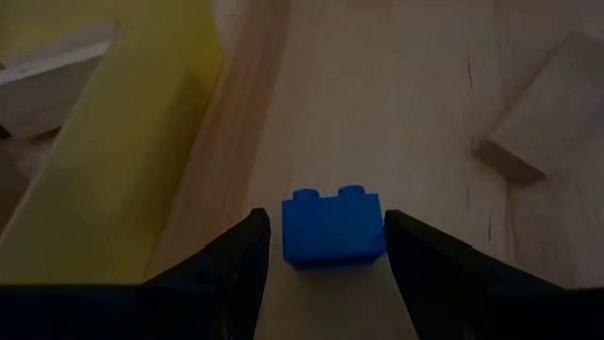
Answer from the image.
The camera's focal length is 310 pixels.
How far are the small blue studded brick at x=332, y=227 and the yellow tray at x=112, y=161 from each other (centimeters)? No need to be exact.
7
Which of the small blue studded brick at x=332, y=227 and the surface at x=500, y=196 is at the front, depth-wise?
small blue studded brick at x=332, y=227
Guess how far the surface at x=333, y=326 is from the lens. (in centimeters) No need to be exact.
11
